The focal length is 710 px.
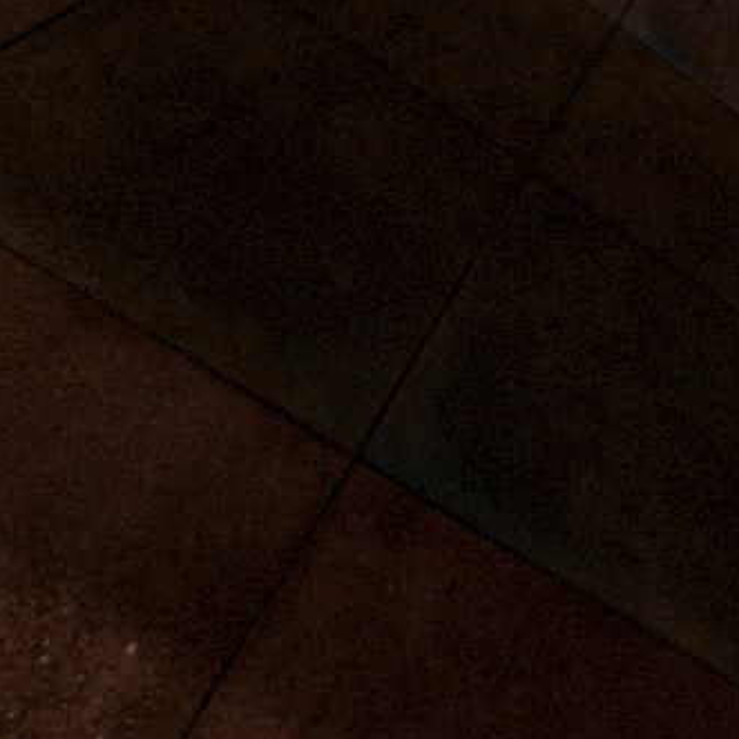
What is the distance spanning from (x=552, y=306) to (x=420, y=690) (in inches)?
54.2

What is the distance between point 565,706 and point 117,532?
1.18 meters

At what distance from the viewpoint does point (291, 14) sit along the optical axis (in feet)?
9.34

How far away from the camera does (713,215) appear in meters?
3.11

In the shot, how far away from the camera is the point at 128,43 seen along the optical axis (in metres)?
2.50

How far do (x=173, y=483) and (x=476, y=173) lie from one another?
163 cm

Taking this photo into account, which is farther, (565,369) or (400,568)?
(565,369)

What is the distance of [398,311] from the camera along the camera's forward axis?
7.46 feet

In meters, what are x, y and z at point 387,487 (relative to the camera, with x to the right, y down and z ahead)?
(0.06, 0.32, 1.95)

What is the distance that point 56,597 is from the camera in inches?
63.9

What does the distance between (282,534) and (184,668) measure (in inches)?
14.2

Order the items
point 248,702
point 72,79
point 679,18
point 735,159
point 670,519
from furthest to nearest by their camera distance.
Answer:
point 679,18, point 735,159, point 72,79, point 670,519, point 248,702

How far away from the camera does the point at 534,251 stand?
8.56ft

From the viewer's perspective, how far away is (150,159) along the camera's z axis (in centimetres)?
229

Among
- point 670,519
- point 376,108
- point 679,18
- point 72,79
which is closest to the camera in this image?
point 670,519

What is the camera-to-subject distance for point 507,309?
95.2 inches

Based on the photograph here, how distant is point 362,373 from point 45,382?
2.57 ft

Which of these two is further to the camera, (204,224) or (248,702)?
(204,224)

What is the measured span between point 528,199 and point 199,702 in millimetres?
2042

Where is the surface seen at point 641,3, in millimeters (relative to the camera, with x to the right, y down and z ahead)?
(1571, -2094, 3924)

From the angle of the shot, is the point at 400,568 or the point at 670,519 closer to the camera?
the point at 400,568

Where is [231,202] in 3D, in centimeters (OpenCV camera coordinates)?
(-39, -51, 230)

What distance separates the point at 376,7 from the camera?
10.0 ft
